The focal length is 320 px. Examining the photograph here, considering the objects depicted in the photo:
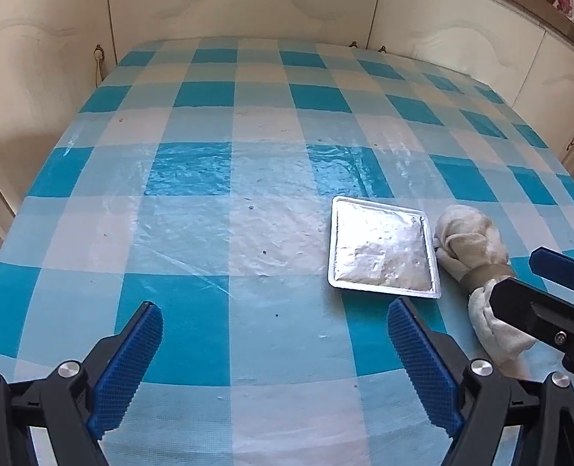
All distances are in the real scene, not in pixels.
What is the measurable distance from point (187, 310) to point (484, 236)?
162mm

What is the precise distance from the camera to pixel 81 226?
0.161m

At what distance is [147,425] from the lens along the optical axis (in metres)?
0.104

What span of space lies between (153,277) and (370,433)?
12.8cm

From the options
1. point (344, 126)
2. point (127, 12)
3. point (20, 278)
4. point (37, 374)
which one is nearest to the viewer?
point (37, 374)

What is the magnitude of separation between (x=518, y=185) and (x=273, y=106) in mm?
256

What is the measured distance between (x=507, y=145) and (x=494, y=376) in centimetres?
35.0

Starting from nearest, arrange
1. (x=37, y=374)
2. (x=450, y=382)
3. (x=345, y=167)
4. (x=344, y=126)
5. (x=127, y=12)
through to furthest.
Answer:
(x=450, y=382) < (x=37, y=374) < (x=345, y=167) < (x=344, y=126) < (x=127, y=12)

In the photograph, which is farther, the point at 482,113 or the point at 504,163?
the point at 482,113

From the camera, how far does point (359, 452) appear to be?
10.8 centimetres

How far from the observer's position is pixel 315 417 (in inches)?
4.62

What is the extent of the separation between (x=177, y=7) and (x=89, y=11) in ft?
0.463

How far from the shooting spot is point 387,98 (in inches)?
12.46

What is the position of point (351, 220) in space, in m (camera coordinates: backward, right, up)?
(-0.178, 0.037, 0.007)

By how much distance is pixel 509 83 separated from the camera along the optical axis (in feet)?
1.610

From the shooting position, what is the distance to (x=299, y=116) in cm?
26.3

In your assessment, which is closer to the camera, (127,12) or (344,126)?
(344,126)

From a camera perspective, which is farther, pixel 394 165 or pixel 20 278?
pixel 394 165

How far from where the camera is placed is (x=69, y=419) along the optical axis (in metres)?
0.049

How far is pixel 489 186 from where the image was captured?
23.9cm

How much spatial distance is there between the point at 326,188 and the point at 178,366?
142 mm

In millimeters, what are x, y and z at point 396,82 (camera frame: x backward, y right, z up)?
(-356, 145, 193)

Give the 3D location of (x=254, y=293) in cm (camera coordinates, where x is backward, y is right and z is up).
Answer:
(-15.2, -1.6, -3.0)
